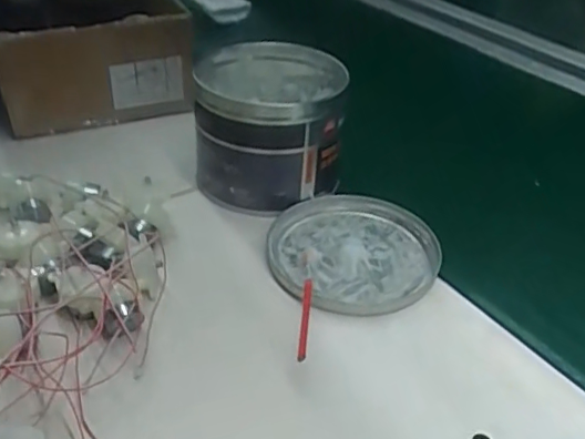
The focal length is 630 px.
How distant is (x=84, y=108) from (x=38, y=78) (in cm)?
5.2

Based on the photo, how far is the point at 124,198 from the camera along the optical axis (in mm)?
465

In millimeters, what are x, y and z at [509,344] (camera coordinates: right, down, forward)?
(144, 83, 419)

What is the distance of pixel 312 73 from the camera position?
1.848 ft

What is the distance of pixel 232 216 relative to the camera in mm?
524

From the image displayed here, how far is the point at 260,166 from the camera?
0.50 m

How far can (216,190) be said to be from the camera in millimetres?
531

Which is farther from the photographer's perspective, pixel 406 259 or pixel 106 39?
pixel 106 39

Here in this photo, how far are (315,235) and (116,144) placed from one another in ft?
0.82

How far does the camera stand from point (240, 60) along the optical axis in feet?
1.85

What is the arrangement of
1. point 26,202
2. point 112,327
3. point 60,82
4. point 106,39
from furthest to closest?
point 106,39 → point 60,82 → point 26,202 → point 112,327

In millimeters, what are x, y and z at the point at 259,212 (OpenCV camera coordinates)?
(-27, -6, 520)

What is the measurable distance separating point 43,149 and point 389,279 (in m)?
0.36

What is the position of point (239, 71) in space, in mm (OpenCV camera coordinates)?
(-49, -137, 580)

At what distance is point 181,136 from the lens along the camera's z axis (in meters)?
0.64

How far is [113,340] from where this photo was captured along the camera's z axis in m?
0.39

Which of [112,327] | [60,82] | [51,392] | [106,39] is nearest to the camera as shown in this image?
[51,392]

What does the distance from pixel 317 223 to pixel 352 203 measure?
41mm

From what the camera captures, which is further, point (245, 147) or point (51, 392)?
point (245, 147)

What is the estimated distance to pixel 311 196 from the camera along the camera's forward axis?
531 millimetres

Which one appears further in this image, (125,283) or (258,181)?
(258,181)

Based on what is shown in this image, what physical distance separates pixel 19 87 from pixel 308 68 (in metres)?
0.26

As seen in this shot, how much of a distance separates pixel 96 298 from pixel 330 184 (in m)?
0.24
